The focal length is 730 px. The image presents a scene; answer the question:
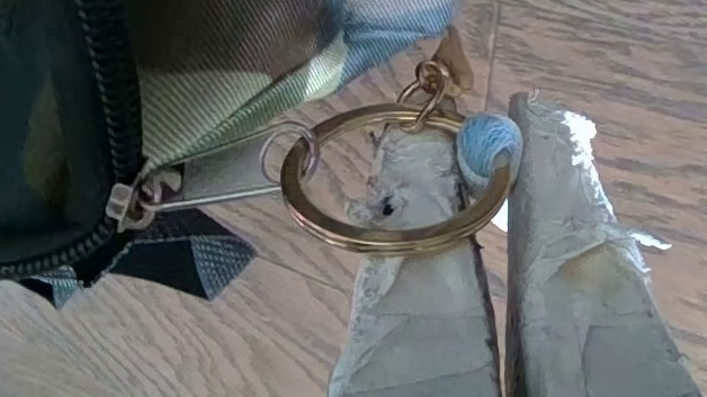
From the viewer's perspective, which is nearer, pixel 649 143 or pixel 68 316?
pixel 649 143

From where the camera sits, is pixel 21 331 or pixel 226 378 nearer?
pixel 226 378

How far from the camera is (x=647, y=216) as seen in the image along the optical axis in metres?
0.226

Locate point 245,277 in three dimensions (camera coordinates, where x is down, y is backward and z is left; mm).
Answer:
(36, -341, 48)

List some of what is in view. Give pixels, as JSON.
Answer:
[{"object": "gold key ring", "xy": [394, 185]}]

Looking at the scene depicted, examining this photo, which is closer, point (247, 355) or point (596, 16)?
point (596, 16)

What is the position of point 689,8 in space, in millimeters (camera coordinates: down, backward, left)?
(-54, -197, -96)

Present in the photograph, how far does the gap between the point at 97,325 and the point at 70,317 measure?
0.023m

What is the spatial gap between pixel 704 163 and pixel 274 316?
0.665ft

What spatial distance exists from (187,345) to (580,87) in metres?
0.250

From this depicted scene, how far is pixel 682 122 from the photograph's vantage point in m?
0.210

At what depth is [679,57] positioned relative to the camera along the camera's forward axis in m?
0.203

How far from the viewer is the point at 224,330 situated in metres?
0.363

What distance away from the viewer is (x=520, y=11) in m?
0.224

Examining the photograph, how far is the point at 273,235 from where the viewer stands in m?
0.320

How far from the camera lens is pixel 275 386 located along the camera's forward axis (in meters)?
0.358

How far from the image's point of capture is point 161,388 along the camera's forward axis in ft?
1.348

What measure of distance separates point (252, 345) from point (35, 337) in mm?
183
